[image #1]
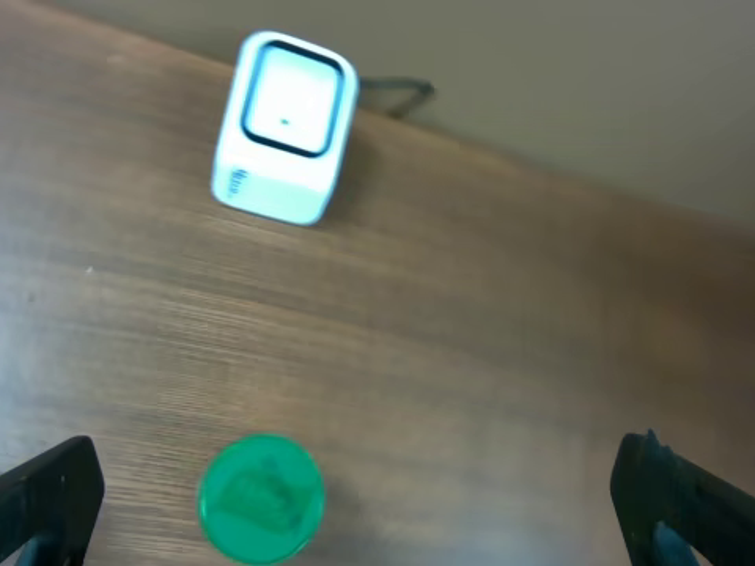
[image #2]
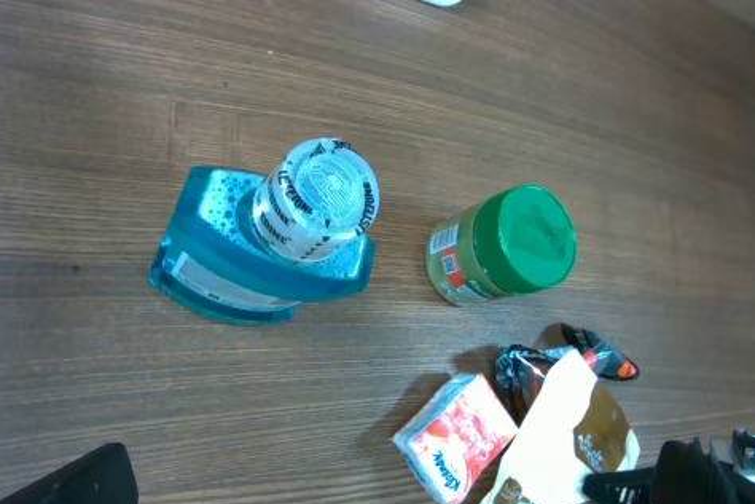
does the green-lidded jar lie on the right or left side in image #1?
left

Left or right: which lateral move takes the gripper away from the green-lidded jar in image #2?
left

